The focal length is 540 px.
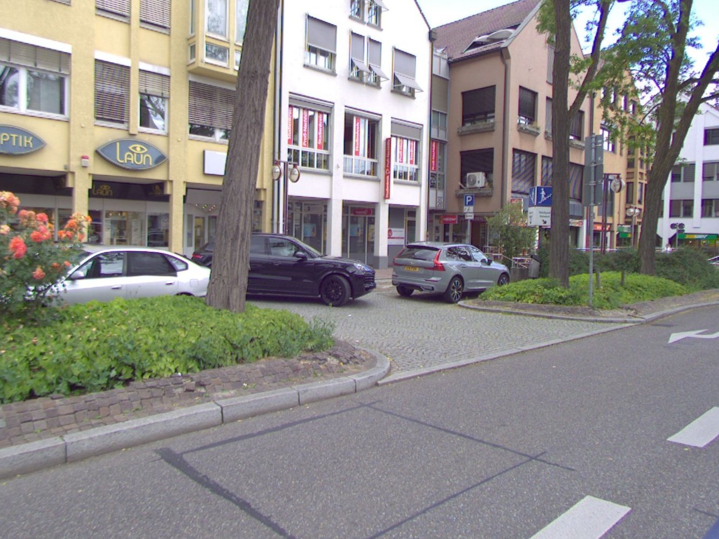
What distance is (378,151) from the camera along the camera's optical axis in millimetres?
25369

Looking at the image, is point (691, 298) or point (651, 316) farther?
point (691, 298)

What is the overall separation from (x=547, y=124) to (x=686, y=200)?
31.2 meters

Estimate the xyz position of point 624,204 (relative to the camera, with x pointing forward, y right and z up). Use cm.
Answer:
(4043, 1907, 458)

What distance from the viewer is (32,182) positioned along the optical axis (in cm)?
1665

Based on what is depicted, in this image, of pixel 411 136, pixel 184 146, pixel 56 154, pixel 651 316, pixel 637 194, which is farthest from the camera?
pixel 637 194

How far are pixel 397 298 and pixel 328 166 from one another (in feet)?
32.6

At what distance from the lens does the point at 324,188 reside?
2293 cm

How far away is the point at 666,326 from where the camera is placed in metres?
11.3

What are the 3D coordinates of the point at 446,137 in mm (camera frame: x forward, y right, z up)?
(30736, 4908, 7277)

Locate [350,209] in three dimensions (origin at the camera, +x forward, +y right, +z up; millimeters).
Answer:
(27749, -475, 2999)

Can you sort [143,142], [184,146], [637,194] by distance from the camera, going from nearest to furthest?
[143,142] < [184,146] < [637,194]

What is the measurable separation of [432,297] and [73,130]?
11.8 m

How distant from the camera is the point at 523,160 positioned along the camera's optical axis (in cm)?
3181

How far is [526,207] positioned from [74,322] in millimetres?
22601

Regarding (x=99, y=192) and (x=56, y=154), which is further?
(x=99, y=192)

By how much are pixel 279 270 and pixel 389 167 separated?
44.2ft

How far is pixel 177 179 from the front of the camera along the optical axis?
17857mm

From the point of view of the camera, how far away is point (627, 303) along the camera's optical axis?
1293cm

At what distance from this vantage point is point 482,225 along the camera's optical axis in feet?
115

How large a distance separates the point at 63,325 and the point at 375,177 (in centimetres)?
2103

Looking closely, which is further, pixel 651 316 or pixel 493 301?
pixel 493 301

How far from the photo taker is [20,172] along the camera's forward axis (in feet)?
52.8
